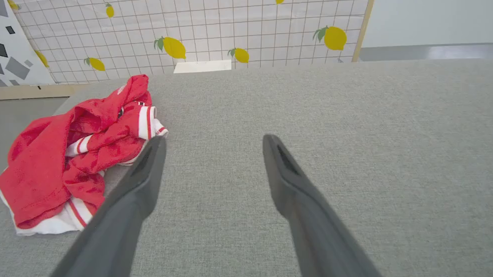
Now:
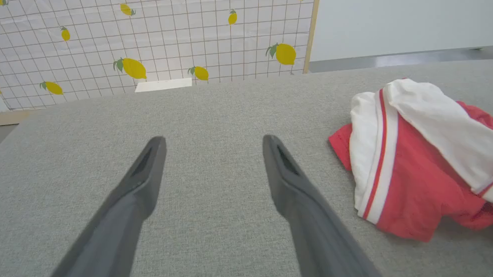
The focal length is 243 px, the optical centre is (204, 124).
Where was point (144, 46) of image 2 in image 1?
[186, 25]
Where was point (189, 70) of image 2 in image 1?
[229, 51]
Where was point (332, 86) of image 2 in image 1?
[396, 77]
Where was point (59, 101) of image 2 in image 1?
[101, 77]
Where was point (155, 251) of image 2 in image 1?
[205, 237]
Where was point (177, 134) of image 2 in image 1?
[225, 119]
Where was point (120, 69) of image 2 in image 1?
[160, 48]
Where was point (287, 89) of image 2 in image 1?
[344, 78]
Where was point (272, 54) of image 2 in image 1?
[320, 37]
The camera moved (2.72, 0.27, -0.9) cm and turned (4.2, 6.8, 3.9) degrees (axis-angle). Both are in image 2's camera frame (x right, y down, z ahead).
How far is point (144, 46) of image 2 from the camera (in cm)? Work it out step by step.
Same point in image 1: (186, 25)
Lens distortion: small
Corrected for the turn = (186, 25) rotated by (-4.2, -6.8, -3.9) degrees = (151, 46)
Shift in x = 151 - 144 = 7 px, too small to triangulate
Depth by eye: about 91.1 cm
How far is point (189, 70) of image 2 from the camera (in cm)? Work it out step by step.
Same point in image 1: (229, 51)
Lens distortion: small
Corrected for the turn = (229, 51) rotated by (-4.2, -6.8, -3.9) degrees = (196, 70)
Shift in x = 196 - 189 = 7 px, too small to triangulate
Depth by eye: about 98.2 cm
